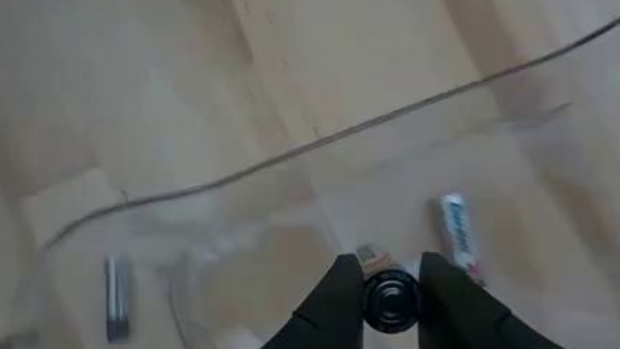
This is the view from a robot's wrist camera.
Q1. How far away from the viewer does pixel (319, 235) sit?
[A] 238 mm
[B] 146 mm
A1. [A]

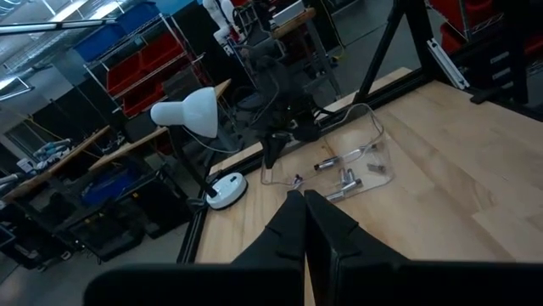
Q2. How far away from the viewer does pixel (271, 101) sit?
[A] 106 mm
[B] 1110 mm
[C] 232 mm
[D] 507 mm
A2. [D]

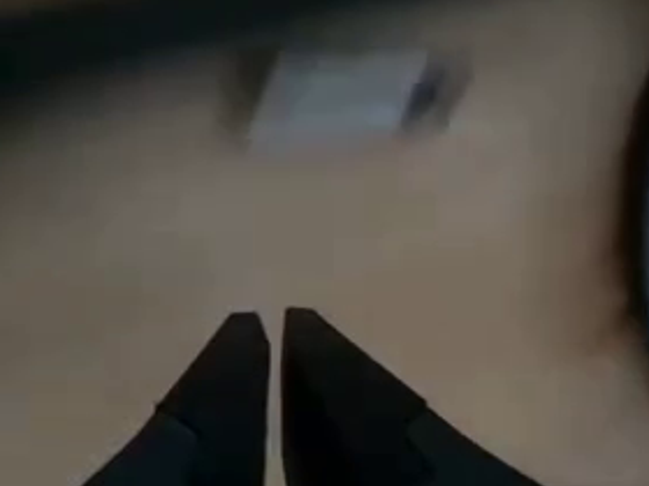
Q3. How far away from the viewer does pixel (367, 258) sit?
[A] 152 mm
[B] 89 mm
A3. [A]

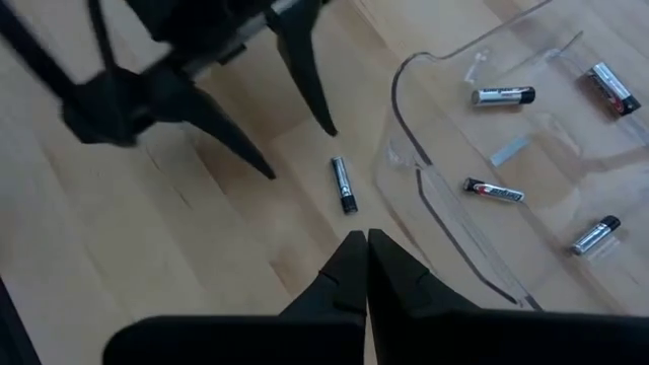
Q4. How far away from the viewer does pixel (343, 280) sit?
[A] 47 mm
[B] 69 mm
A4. [B]

